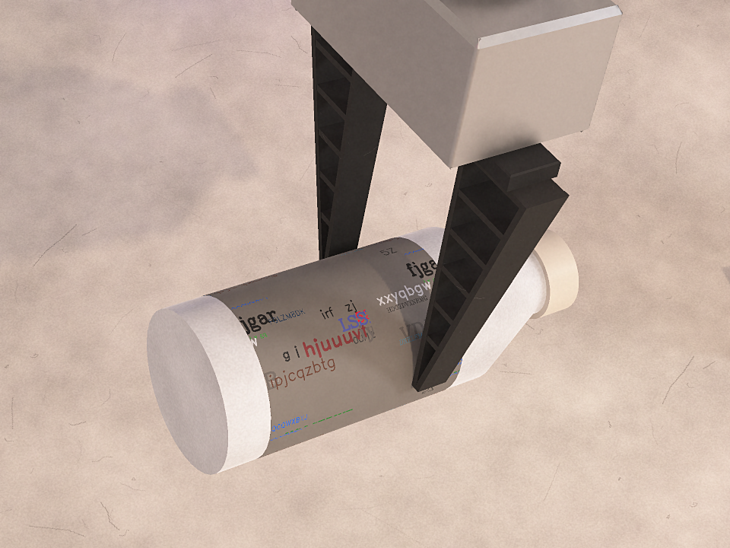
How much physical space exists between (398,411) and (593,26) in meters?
0.295

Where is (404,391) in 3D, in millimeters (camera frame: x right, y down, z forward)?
(13, 38, 525)

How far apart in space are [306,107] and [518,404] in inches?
7.95

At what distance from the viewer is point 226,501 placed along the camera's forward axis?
66.3 centimetres

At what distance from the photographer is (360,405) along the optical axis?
1.692 ft

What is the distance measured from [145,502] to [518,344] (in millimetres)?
180

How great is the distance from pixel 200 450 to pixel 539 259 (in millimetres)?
138

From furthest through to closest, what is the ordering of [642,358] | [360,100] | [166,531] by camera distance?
[642,358], [166,531], [360,100]

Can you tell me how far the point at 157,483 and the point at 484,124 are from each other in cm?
29.2

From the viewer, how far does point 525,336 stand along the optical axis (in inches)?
28.39

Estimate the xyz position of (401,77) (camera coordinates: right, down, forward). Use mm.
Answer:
(10, -54, 444)

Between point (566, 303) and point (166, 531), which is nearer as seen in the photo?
point (566, 303)

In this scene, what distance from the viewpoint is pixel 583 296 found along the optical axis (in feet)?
2.417

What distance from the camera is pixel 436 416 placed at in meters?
0.693

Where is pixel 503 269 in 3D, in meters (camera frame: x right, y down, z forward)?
(0.041, -0.001, 0.470)

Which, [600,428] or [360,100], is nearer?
[360,100]

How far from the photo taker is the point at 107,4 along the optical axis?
0.851 metres

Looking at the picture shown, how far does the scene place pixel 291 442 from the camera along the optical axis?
0.511m

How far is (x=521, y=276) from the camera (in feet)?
1.809

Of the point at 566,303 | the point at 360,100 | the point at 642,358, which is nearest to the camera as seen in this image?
the point at 360,100

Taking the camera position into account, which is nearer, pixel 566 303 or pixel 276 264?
pixel 566 303

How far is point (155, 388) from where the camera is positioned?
1.738 ft
